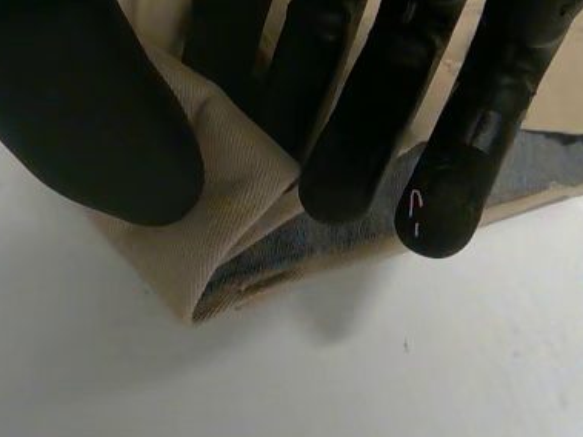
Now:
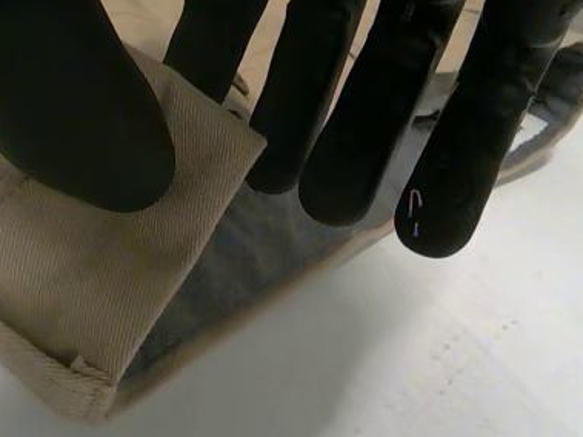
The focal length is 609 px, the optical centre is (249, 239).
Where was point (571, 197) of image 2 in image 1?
out of view
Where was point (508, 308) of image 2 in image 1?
out of view
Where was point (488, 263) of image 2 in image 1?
out of view
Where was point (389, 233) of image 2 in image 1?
out of view
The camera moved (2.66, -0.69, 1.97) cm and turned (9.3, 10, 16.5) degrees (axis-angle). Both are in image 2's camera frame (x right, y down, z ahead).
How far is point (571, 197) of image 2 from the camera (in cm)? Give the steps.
Same point in image 1: out of view, so can't triangulate
Depth: about 30.2 cm
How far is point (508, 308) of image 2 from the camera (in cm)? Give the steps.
Same point in image 1: out of view, so can't triangulate
Depth: about 20.8 cm
